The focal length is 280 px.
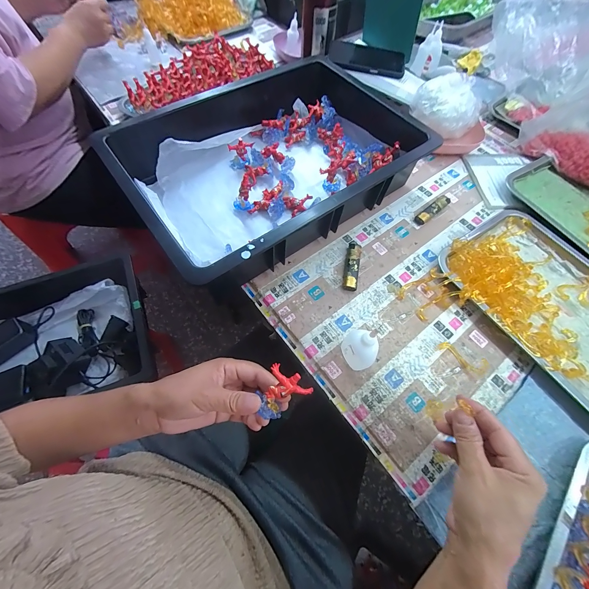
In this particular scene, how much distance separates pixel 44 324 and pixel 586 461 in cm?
96.3

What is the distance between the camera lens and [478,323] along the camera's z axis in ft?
1.31

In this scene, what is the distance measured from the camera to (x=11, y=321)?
0.61 meters

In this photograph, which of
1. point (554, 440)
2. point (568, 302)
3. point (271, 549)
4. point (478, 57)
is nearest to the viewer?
point (554, 440)

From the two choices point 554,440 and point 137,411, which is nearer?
point 137,411

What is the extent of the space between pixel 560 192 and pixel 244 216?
58.1 centimetres

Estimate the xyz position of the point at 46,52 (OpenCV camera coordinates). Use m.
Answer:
(-0.571, -0.558, 0.638)

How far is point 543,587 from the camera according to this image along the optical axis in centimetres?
25.5

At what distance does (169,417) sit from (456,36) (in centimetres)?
108.6

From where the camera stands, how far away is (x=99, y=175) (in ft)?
2.48

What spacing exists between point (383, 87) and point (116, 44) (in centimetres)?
76.4

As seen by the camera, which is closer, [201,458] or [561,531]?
[561,531]

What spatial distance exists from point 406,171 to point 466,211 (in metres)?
0.13

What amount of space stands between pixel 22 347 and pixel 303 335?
662mm

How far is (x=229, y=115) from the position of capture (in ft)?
1.82

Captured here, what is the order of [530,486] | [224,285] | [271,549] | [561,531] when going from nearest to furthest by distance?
[530,486], [561,531], [271,549], [224,285]

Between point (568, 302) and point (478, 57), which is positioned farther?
point (478, 57)

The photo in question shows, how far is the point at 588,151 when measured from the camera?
503 mm

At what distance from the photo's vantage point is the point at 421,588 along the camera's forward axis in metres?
0.25

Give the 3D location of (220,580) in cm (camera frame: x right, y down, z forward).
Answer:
(-7.2, 27.9, 27.0)

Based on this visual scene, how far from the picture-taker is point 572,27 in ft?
1.86

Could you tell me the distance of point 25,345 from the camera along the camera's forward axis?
0.62m

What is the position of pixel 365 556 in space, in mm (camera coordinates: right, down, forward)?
(204, 749, 792)
